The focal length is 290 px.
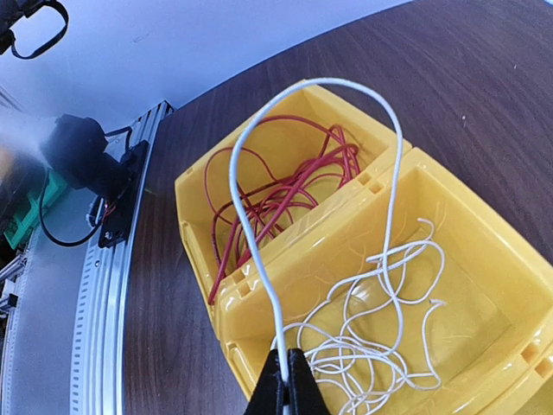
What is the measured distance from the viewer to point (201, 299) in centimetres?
26.2

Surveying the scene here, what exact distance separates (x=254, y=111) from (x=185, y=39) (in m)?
0.232

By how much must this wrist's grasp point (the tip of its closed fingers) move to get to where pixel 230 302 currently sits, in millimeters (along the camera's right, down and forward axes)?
(-29, -2, 61)

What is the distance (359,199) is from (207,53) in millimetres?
462

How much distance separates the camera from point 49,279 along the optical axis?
1.430 feet

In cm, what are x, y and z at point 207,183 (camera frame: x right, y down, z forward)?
(-6.0, -1.8, 23.7)

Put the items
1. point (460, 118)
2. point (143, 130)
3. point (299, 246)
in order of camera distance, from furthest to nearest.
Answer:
point (143, 130)
point (460, 118)
point (299, 246)

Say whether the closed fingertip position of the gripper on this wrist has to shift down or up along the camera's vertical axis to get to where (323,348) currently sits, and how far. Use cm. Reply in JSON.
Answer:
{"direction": "down", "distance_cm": 4.3}

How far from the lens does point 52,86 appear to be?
45.1cm

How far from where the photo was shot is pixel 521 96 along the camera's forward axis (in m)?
0.208

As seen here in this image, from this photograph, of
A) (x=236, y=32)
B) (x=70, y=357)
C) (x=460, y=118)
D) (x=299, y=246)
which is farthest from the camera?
(x=236, y=32)

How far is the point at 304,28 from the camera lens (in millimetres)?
457

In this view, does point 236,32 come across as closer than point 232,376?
No

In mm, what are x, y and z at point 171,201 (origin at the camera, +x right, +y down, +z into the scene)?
(-139, -6, 357)

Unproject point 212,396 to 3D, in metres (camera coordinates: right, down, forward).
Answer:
(-0.058, 0.160, 0.206)

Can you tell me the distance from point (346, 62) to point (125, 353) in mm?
444

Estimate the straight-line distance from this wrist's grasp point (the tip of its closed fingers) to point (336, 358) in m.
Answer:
0.104

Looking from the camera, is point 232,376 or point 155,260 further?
point 155,260

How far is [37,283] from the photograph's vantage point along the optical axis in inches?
18.08

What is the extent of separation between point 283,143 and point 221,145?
0.172ft

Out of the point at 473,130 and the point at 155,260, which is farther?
the point at 155,260

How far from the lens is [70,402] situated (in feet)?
0.865

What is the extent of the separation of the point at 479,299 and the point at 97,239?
490 millimetres

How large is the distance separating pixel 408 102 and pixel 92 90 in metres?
0.577

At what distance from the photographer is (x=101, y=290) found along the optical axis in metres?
0.336

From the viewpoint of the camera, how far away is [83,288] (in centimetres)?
36.1

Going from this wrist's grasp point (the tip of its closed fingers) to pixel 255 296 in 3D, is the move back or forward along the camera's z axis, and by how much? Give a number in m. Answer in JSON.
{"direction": "forward", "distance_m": 0.060}
